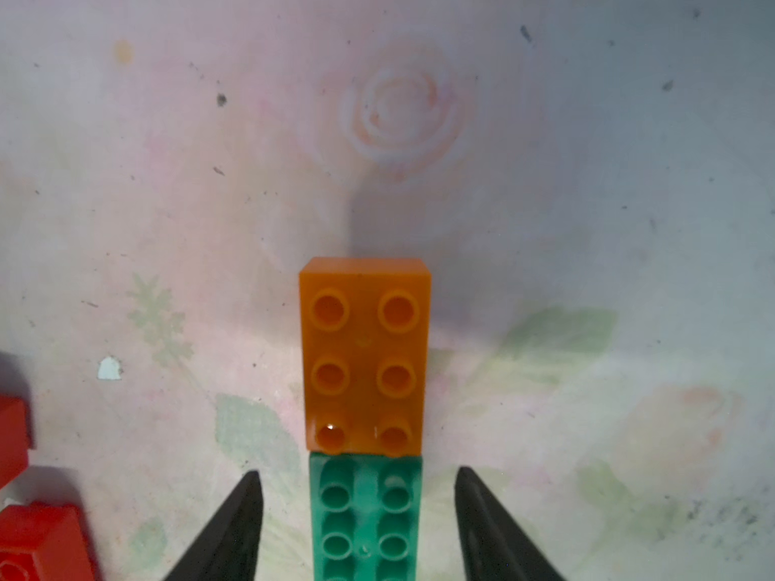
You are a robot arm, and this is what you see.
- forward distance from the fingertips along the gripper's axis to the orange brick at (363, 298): 1 cm.
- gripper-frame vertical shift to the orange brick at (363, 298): 5 cm up.
